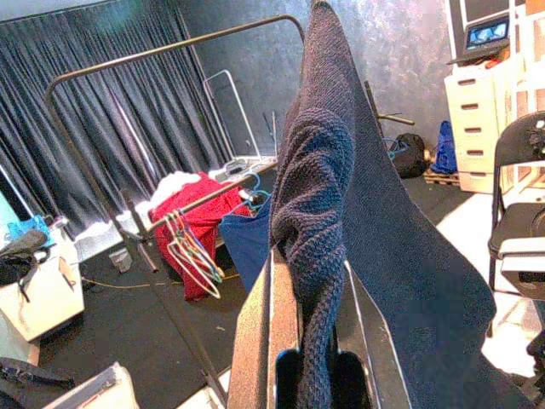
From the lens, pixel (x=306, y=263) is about 7 cm away.
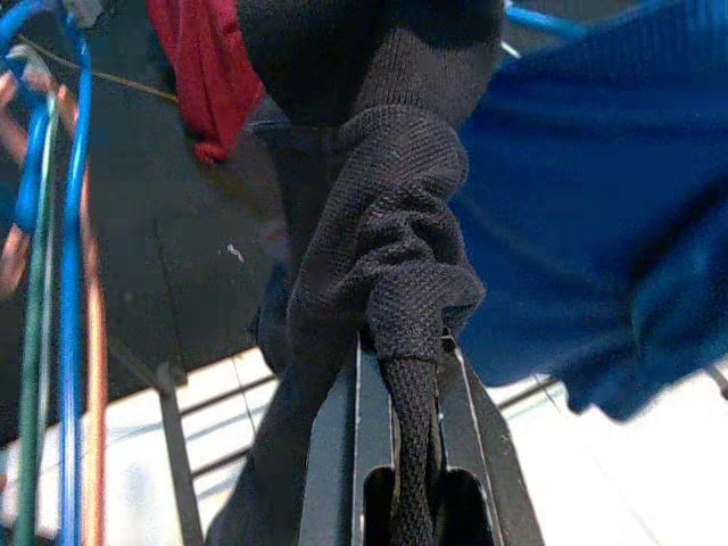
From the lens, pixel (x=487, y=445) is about 7 cm away.
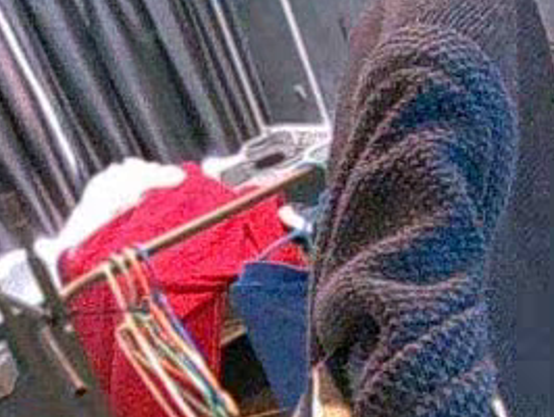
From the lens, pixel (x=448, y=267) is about 8 cm away.
